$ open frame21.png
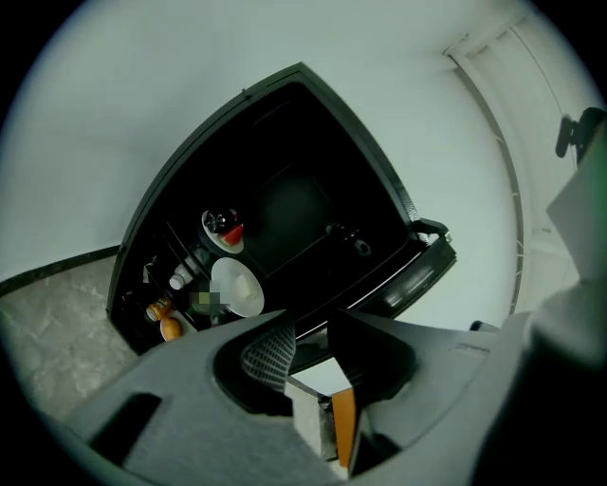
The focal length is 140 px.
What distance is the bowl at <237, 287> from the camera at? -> approximately 30.3 cm
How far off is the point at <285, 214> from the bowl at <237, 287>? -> approximately 28.7 cm
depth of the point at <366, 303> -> approximately 18.0 cm
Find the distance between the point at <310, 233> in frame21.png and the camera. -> approximately 50.6 cm
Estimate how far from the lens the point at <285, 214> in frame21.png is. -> approximately 48.8 cm
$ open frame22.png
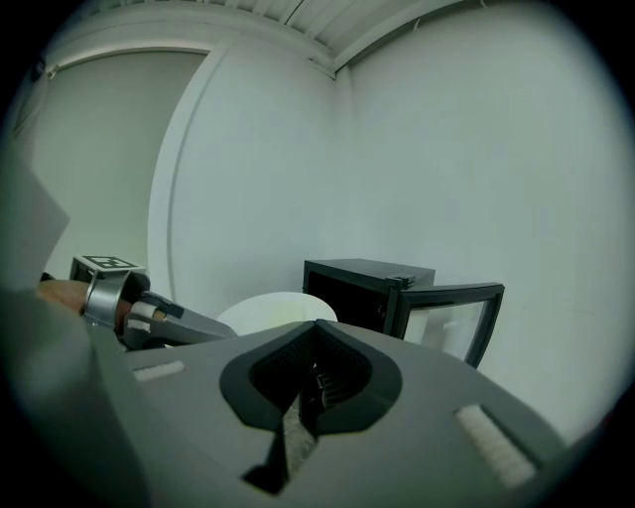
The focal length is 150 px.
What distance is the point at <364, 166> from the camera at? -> approximately 80.9 cm
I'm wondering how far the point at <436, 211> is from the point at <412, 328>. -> approximately 55.1 cm
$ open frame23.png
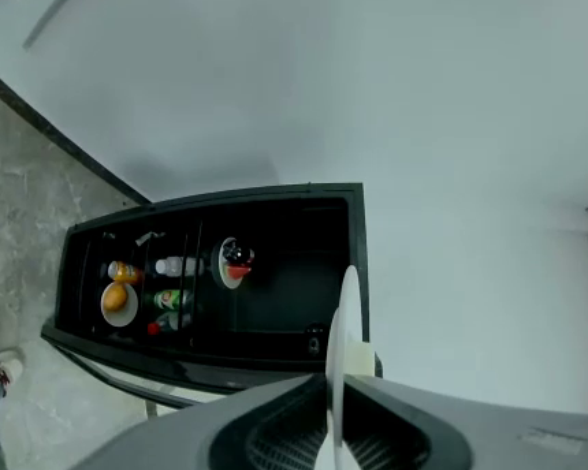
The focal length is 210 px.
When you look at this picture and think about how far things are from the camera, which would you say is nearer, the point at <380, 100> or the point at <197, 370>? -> the point at <197, 370>
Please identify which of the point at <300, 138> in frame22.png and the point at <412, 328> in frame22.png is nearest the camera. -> the point at <412, 328> in frame22.png
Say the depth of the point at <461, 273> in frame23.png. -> approximately 66.6 cm
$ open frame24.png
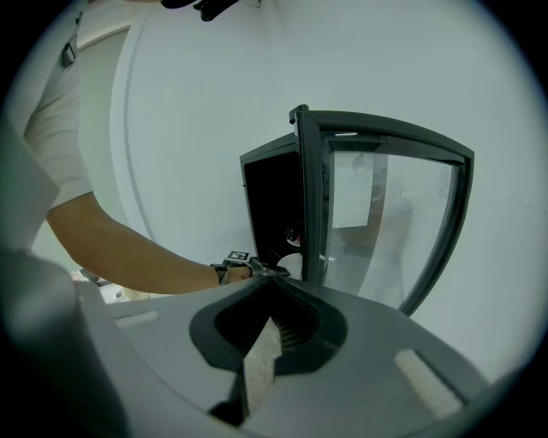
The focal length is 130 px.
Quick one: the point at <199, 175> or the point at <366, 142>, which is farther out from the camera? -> the point at <199, 175>
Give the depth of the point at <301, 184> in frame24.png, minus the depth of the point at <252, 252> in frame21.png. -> -37.1 cm
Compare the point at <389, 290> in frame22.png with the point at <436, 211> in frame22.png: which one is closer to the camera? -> the point at <389, 290> in frame22.png
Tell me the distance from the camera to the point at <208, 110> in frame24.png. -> approximately 53.0 cm
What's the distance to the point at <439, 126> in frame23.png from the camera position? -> approximately 50.6 cm
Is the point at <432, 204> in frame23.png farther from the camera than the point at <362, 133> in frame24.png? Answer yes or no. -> yes
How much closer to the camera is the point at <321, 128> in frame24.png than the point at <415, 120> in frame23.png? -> 40.3 cm
